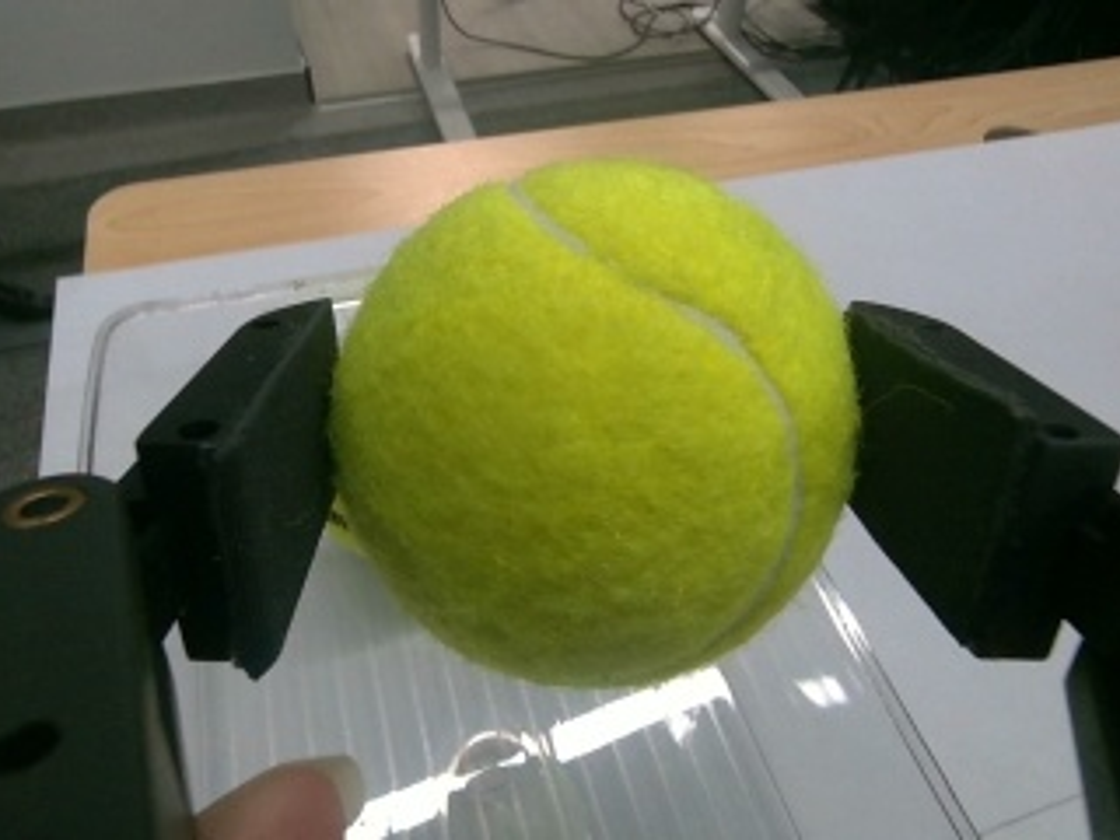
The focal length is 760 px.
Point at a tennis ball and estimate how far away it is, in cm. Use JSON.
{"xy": [593, 425], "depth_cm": 8.0}
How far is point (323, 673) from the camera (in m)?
0.227
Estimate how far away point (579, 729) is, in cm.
21.6
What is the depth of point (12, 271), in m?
1.262
